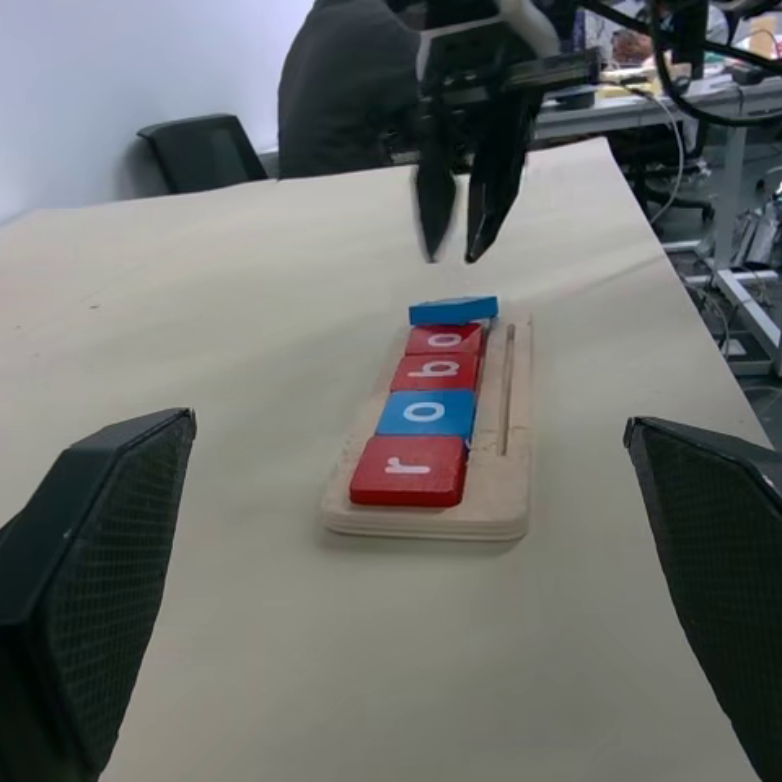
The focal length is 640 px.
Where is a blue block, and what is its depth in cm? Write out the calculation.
Location: (455, 308)
Endpoints: (409, 313), (497, 310)
Size in pixels = sqrt((497 - 409)^2 + (313 - 310)^2) = 88 px
True size: about 4.0 cm
Depth = focal length * true size / size in pixels = 640 * 4.0 / 88 = 29.1 cm
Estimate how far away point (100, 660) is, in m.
0.066
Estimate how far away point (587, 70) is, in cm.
26.2
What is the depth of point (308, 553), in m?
0.187
